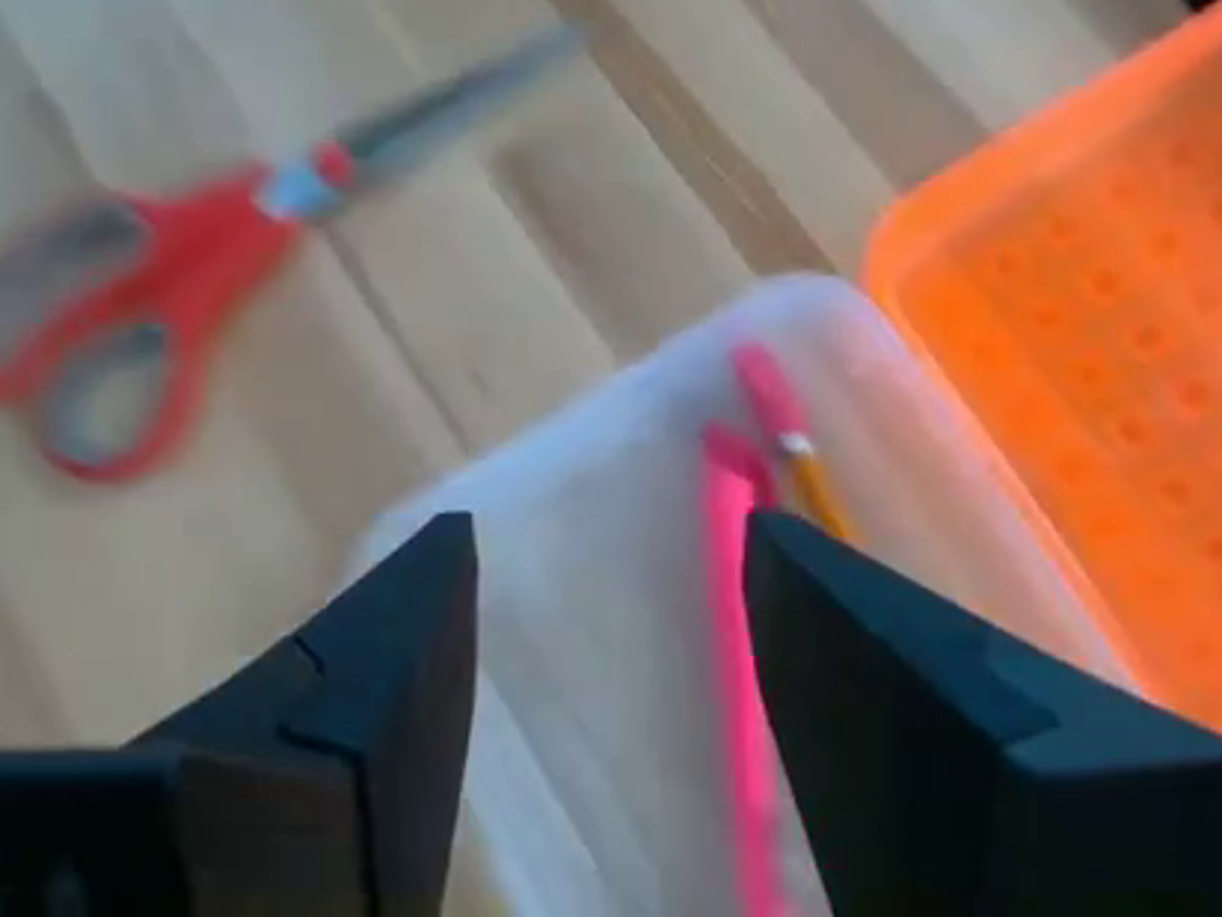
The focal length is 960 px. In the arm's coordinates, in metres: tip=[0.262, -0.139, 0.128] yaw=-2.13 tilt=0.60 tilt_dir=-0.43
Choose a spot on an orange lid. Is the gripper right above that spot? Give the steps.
Orange lid: pixel (1173, 295)
Where the gripper would land: (629, 589)
Error right in the image: about 0.141 m
Error up in the image: about 0.074 m
Image right, in the arm's axes = (cos(yaw), sin(yaw)) = (cos(-2.13), sin(-2.13)) = (-0.531, -0.848)
Image up, in the arm's axes = (-sin(yaw), cos(yaw)) = (0.848, -0.531)
Move = error right * image right + error up * image up = 0.141 * (-0.531, -0.848) + 0.074 * (0.848, -0.531) = (-0.012, -0.159) m
Target = tip + move = (0.262, -0.139) + (-0.012, -0.159) = (0.250, -0.298) m
Length of the move = sqrt((-0.012)^2 + (-0.159)^2) = 0.159 m
Lined up (within 0.02 m)? 0.159 >= 0.02, so no
